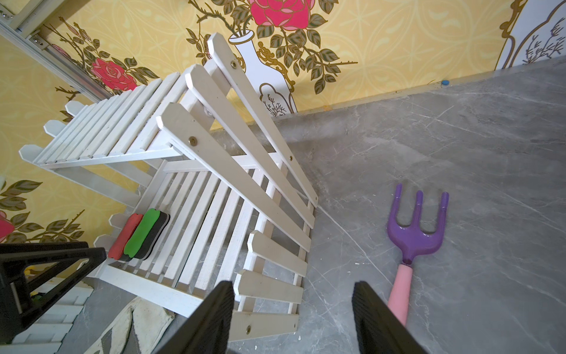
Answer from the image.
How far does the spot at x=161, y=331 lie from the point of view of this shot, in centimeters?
37 centimeters
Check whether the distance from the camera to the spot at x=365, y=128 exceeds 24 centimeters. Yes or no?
yes
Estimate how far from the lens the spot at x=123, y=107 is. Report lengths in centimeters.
23 centimeters
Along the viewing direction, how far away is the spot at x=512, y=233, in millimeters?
259 millimeters
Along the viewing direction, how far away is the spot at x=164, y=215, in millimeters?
326 millimeters
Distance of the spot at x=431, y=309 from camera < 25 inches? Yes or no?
yes
